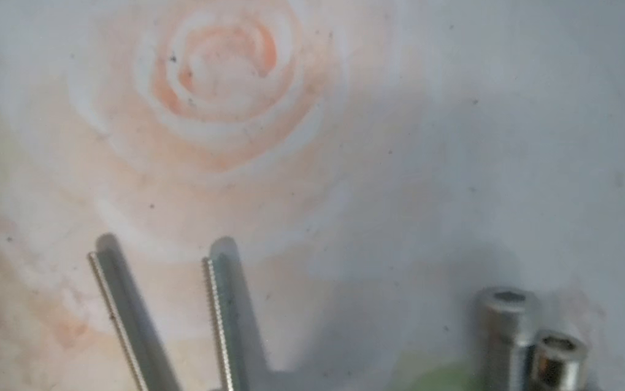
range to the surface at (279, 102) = 92 millimeters
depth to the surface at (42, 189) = 95 millimeters
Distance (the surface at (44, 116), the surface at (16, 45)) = 15 millimeters
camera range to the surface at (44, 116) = 94 millimeters
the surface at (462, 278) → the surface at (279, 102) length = 56 millimeters
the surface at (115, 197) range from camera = 95 millimeters
